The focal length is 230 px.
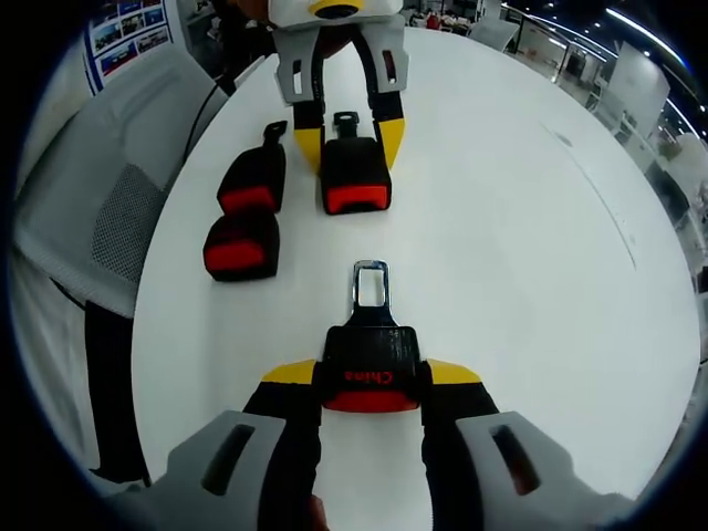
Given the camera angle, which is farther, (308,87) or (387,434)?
(308,87)

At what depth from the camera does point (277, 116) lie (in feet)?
0.894

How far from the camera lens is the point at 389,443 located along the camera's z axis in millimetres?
107

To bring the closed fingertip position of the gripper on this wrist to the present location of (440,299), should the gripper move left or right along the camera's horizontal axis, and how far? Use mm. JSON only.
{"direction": "right", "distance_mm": 50}

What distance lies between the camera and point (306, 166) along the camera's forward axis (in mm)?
214

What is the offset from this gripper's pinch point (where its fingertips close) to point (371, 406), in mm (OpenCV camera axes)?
(1, 8, -25)

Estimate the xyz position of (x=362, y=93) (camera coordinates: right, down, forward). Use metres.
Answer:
(0.002, -0.258, 0.285)

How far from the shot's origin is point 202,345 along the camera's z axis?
0.132m

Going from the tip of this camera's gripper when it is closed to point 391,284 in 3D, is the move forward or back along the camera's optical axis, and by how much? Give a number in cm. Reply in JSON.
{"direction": "forward", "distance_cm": 3.0}

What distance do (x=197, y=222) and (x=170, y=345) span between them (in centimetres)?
11.7

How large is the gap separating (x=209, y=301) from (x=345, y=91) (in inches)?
13.38

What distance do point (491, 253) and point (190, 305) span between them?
0.241m

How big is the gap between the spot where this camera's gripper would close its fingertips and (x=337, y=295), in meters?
0.053

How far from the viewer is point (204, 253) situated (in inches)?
5.11

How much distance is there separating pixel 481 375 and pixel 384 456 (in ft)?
0.260

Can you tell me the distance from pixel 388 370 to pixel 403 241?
96 millimetres

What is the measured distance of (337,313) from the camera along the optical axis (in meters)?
0.146

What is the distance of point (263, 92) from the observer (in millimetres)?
329

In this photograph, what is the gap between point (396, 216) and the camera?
0.183 metres

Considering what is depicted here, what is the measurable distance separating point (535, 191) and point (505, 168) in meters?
0.046

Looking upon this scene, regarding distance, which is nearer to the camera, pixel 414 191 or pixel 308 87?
pixel 308 87

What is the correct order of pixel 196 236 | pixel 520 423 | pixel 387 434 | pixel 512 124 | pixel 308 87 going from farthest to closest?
pixel 512 124 → pixel 196 236 → pixel 308 87 → pixel 387 434 → pixel 520 423

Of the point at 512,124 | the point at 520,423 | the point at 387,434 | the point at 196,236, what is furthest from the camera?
the point at 512,124

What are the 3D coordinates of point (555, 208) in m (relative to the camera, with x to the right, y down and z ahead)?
(0.228, -0.066, 0.198)

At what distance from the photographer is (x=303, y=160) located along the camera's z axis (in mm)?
218

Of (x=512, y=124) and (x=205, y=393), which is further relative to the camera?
(x=512, y=124)

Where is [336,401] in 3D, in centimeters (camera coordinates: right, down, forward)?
(-1.2, 6.7, 10.1)
